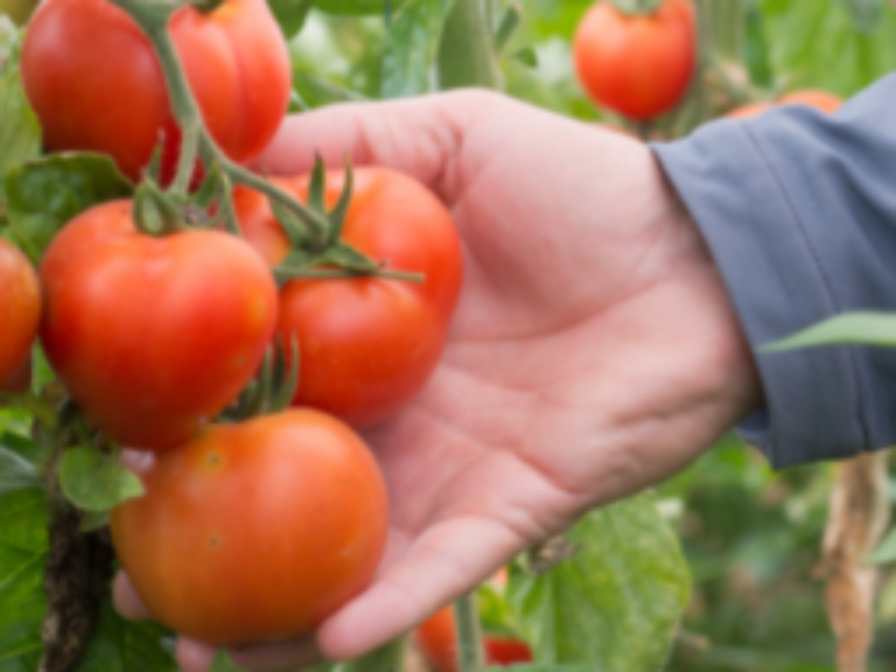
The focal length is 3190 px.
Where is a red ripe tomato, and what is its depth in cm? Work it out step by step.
Position in the image: (253, 526)
Endpoints: (131, 572), (383, 481)
Apparent size = √((383 - 131)² + (572 - 481)²) = 268 px
True size ≈ 6.9 cm
Depth = focal length · true size / apparent size = 3190 · 6.9 / 268 = 82.1 cm
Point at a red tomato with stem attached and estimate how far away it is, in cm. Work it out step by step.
Position in the image: (365, 313)
Endpoints: (365, 169), (365, 425)
Apparent size = 425 - 169 = 256 px
True size ≈ 6.9 cm
Depth = focal length · true size / apparent size = 3190 · 6.9 / 256 = 86.0 cm
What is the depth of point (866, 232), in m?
0.977
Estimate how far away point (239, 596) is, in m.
0.818
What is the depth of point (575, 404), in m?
0.976
